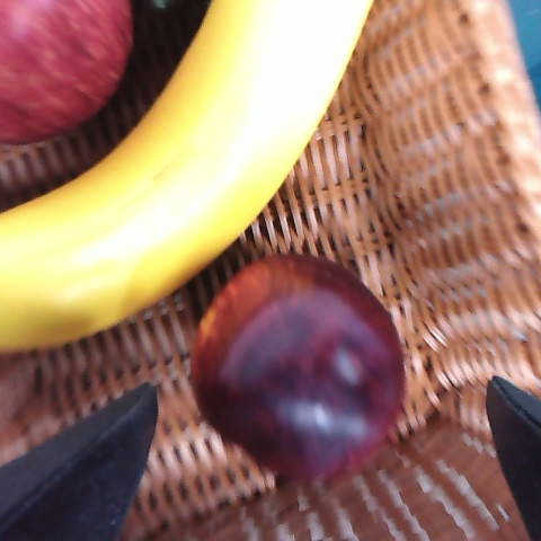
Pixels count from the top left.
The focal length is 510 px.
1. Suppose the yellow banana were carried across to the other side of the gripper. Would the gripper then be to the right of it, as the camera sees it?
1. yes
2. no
2.
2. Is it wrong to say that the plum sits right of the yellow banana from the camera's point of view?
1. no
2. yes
1.
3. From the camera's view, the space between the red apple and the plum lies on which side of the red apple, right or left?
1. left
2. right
2.
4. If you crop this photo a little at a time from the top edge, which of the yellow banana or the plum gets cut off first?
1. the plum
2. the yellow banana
2.
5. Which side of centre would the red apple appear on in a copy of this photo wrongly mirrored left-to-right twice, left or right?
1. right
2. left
2.
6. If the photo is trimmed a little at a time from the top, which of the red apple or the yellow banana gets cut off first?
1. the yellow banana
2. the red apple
2.
